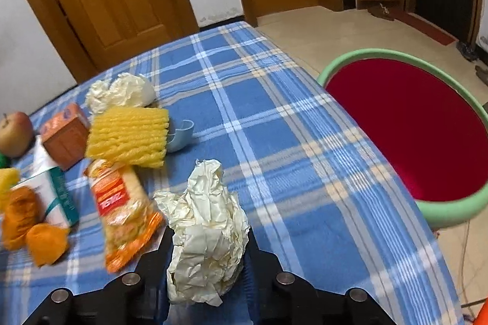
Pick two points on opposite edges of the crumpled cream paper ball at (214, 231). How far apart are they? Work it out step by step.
Physical span ≈ 3.5 cm
Edge pixels: (172, 238), (250, 227)
Apparent span = sqrt((250 - 172)^2 + (238 - 227)^2) = 79 px
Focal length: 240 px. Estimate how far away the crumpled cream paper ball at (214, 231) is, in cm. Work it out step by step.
Distance = focal length * physical span / apparent span = 240 * 3.5 / 79 = 10.6 cm
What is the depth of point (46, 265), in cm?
16.0
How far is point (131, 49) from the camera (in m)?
1.683
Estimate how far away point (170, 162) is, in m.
0.190
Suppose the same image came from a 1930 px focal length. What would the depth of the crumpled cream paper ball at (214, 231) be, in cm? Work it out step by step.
Distance = focal length * physical span / apparent span = 1930 * 3.5 / 79 = 85.5 cm
